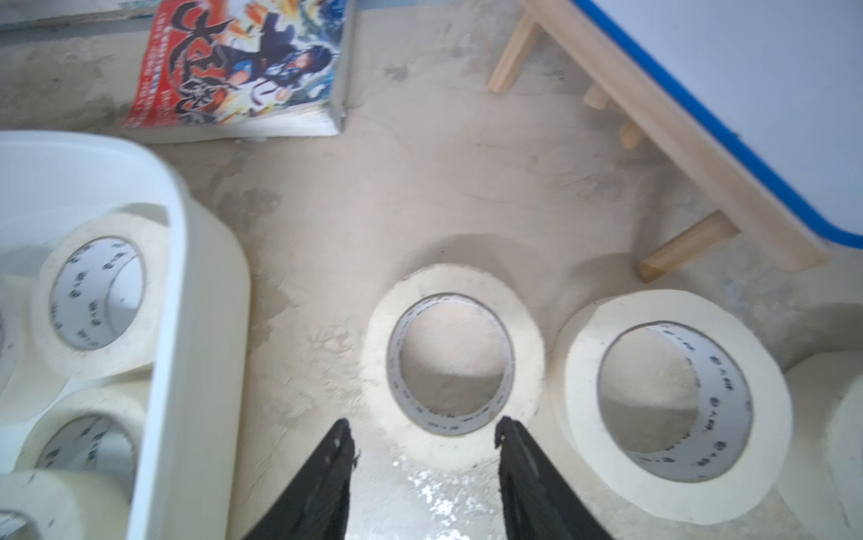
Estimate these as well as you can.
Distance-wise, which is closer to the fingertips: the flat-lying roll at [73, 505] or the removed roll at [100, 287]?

the flat-lying roll

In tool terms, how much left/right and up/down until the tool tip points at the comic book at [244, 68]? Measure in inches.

left 6.7 in and up 4.6 in

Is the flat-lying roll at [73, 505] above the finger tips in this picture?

no

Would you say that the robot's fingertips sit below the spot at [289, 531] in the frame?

no

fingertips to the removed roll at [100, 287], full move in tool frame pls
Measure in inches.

left 11.2 in, down 1.8 in and forward 6.4 in

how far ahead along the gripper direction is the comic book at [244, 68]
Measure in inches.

10.3 in

